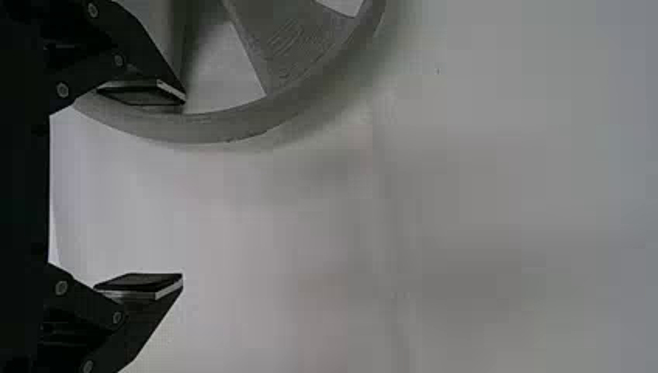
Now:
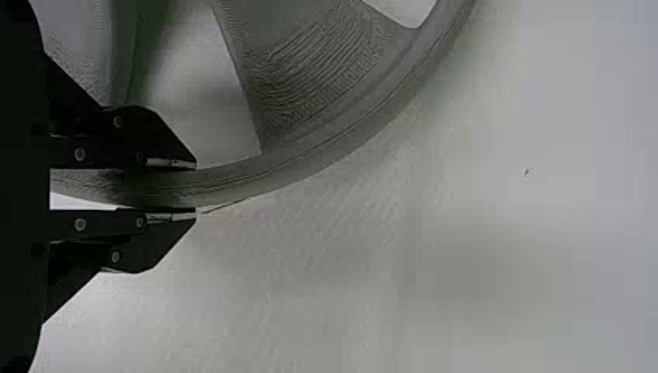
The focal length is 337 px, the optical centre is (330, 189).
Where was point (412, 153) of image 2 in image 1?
[359, 82]
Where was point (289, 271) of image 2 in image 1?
[304, 181]
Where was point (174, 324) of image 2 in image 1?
[238, 240]
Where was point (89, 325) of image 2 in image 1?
[181, 259]
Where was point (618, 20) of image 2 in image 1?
out of view
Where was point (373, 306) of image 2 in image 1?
[367, 187]
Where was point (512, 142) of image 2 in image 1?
[422, 55]
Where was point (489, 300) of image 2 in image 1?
[443, 160]
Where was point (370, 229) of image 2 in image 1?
[348, 137]
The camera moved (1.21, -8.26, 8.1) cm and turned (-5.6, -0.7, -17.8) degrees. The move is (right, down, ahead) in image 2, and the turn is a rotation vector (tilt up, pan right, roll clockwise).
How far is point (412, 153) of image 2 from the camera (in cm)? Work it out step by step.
Match in image 1: (359, 82)
Lens distortion: small
With the camera's turn undone = (359, 82) rotated by (5.6, 0.7, 17.8) degrees = (402, 60)
Parallax in y = 60 - 153 = -93 px
Pixels from centre = 60 - 189 = -129 px
Depth = (focal length * move down - pixels from centre * move ahead) / parallax = (337 * (-8.26) - (-129) * 8.1) / (-93) = (-2783.62 - (-1044.9)) / (-93) = -1738.72 / (-93) = 18.7 cm
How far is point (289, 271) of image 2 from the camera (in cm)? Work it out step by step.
Match in image 1: (304, 181)
Lens distortion: small
With the camera's turn undone = (304, 181) rotated by (5.6, 0.7, 17.8) degrees = (317, 141)
Parallax in y = 141 - 271 = -130 px
Pixels from centre = 141 - 189 = -48 px
Depth = (focal length * move down - pixels from centre * move ahead) / parallax = (337 * (-8.26) - (-48) * 8.1) / (-130) = (-2783.62 - (-388.8)) / (-130) = -2394.82 / (-130) = 18.4 cm
